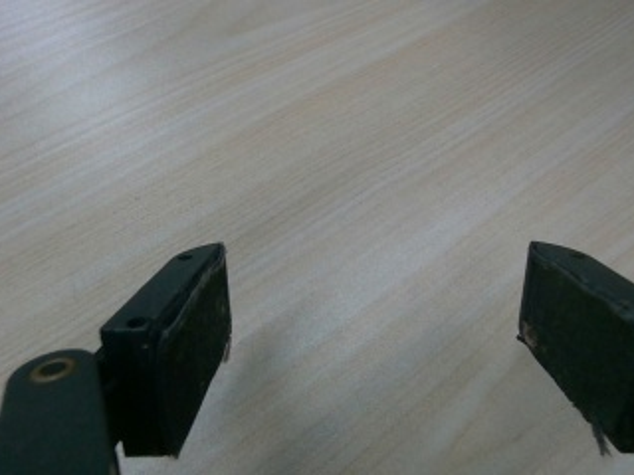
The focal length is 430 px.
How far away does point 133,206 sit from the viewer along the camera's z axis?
5.52 inches

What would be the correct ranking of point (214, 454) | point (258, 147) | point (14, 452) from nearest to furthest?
point (14, 452) < point (214, 454) < point (258, 147)

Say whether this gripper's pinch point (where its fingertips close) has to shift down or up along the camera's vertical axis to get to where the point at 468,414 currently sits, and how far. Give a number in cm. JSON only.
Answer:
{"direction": "down", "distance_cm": 3.9}

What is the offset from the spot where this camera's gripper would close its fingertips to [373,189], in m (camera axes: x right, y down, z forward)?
(0.002, -0.022, 0.030)

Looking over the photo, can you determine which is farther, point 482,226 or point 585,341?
point 482,226

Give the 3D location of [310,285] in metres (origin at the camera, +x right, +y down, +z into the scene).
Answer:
(-0.002, 0.014, 0.125)

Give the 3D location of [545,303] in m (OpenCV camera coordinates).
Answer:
(0.046, 0.013, 0.084)

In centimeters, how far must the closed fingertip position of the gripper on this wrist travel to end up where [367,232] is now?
2.3

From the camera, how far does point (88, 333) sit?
118mm

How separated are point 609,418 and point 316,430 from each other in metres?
0.064

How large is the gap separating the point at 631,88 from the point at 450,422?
148 millimetres

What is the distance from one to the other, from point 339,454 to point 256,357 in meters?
0.032

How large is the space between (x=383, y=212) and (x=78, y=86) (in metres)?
0.129

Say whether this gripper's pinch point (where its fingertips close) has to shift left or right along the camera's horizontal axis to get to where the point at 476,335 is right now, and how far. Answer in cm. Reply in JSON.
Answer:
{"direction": "right", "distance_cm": 2.7}

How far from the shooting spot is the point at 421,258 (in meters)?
0.128

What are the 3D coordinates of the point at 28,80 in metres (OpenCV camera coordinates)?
(-0.112, -0.062, 0.173)

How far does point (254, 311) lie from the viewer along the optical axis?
121mm

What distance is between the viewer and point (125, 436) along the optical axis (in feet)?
0.222

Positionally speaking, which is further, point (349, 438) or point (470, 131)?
point (470, 131)

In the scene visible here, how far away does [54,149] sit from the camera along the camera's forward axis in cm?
15.4

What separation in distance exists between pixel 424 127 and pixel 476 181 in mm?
29

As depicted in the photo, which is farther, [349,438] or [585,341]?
[349,438]

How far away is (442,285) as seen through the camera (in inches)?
4.87

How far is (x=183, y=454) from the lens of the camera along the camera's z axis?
105mm

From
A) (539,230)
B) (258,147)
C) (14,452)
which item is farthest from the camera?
(258,147)

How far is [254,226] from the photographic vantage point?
0.443ft

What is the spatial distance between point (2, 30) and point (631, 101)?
258mm
